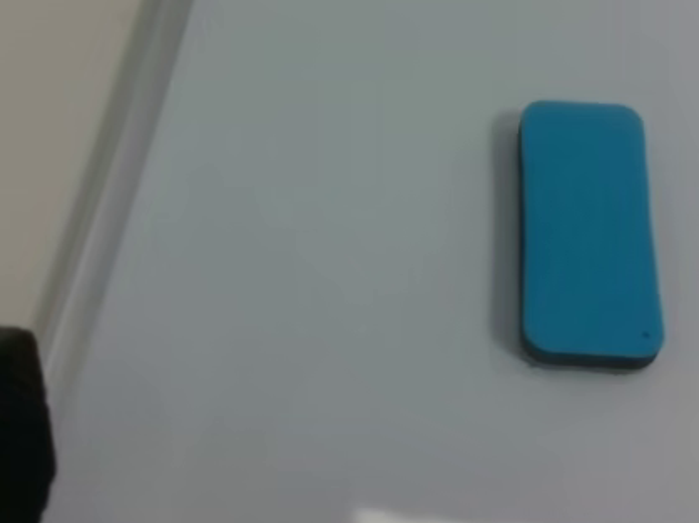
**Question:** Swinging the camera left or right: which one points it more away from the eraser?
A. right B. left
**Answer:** B.

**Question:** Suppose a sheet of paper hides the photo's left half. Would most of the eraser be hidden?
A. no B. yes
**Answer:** A.

